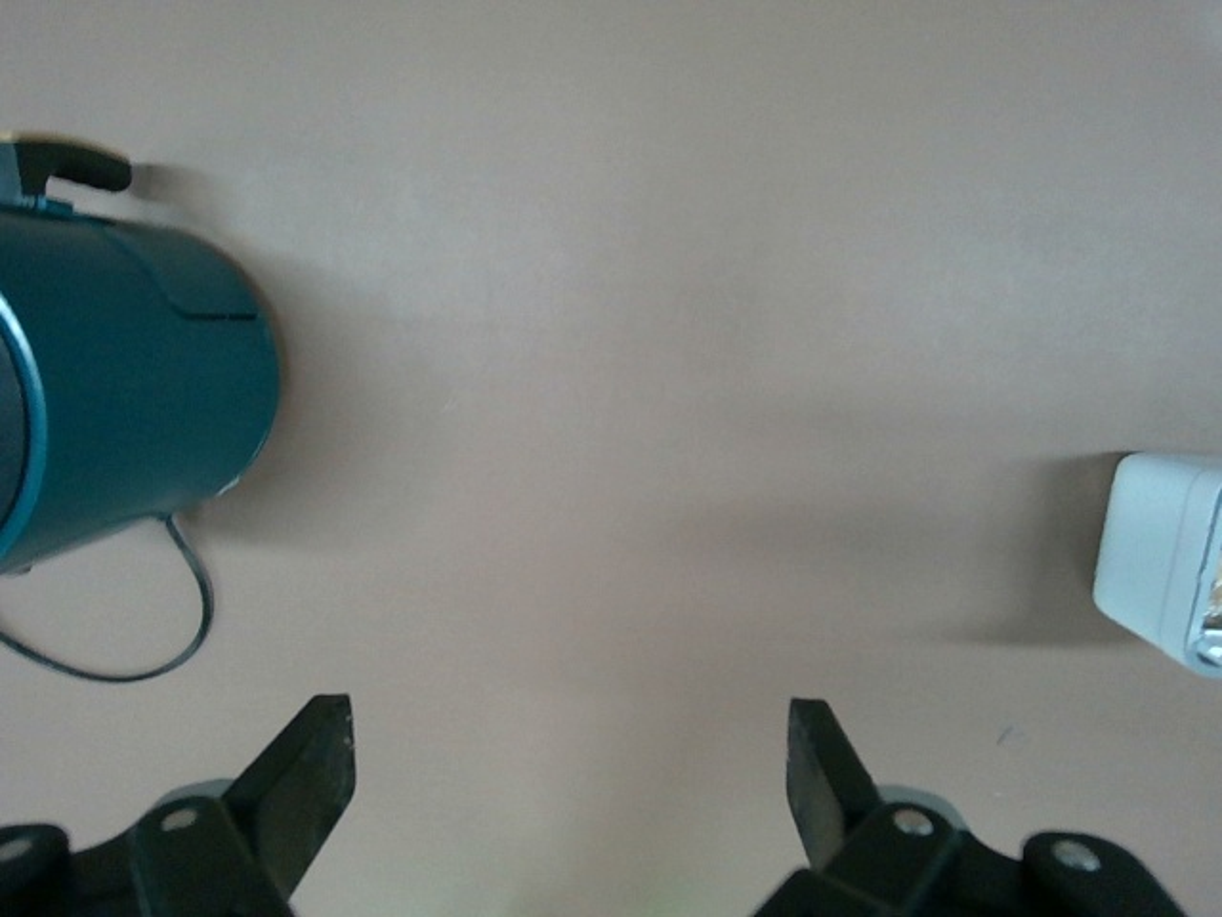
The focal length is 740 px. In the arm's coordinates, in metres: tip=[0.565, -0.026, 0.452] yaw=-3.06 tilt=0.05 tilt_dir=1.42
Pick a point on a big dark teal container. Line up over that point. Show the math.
Big dark teal container: pixel (138, 354)
Where the gripper would land: (611, 468)
Gap right in the picture ≈ -0.275 m
Gap up in the picture ≈ 0.097 m
Picture right, in the arm's axes = (cos(yaw), sin(yaw)) = (cos(-3.06), sin(-3.06)) = (-0.997, -0.082)
Picture up, in the arm's axes = (-sin(yaw), cos(yaw)) = (0.082, -0.997)
Move = gap right × picture right + gap up × picture up = -0.275 × (-0.997, -0.082) + 0.097 × (0.082, -0.997) = (0.282, -0.074) m
New position = tip + move = (0.565, -0.026) + (0.282, -0.074) = (0.847, -0.100) m
Distance to move = √(0.282² + (-0.074)²) = 0.292 m
Lined up to begin with (within 0.02 m)? 0.292 ≥ 0.02, so no
